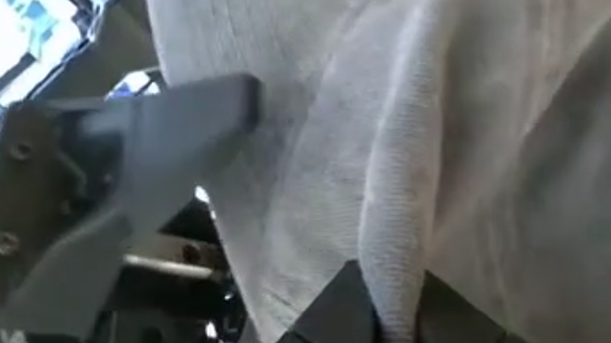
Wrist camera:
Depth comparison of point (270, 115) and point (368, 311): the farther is point (270, 115).
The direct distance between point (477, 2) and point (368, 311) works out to 3 in.
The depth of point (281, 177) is 5 in.
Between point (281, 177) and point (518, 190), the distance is 2 in.
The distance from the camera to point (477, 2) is 5 in.
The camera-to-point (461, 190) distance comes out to 5 in.
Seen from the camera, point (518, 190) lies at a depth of 5 in.
